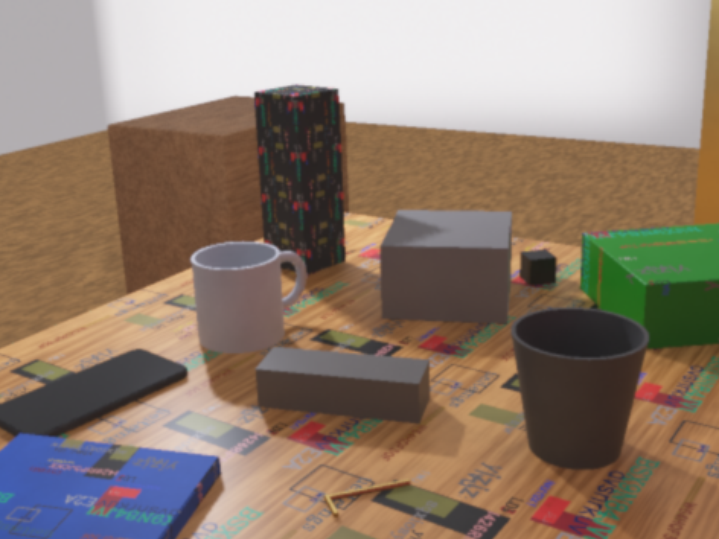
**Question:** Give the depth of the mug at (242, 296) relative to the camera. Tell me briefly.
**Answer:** Maybe 83.8 cm.

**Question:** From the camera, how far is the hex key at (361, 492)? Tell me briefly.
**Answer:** It's roughly 63.0 cm from the lens.

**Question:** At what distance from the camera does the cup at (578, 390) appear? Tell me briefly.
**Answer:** About 62.5 cm.

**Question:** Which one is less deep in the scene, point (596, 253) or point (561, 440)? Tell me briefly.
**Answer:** Looks like point (561, 440).

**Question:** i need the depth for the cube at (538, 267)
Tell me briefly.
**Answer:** Looks like 99.4 cm.

